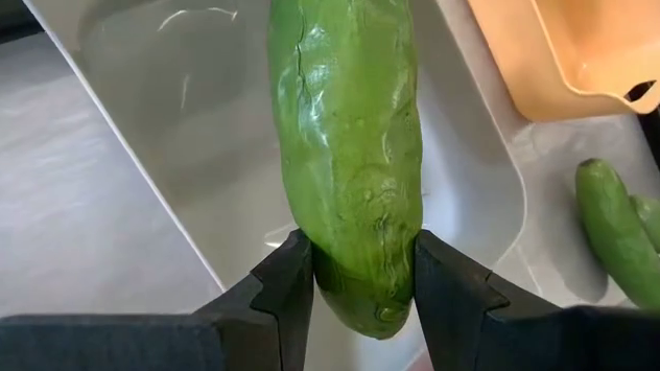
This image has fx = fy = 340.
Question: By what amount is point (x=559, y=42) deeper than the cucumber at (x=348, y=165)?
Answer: Approx. 8.7 inches

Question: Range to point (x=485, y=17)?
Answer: Approx. 10.0 inches

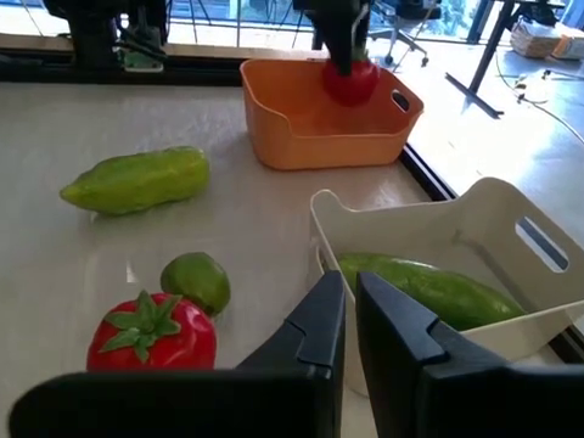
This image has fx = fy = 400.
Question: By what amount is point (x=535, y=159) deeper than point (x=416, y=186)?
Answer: Approx. 77.4 inches

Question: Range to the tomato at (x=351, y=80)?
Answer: Approx. 18.7 inches

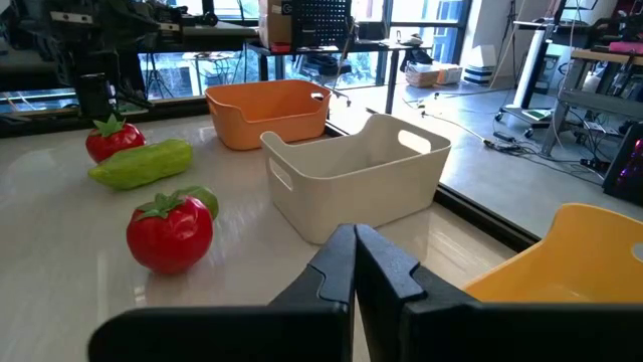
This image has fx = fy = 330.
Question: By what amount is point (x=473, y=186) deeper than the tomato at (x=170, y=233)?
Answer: Approx. 79.0 inches

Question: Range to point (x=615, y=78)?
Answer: Approx. 97.1 inches

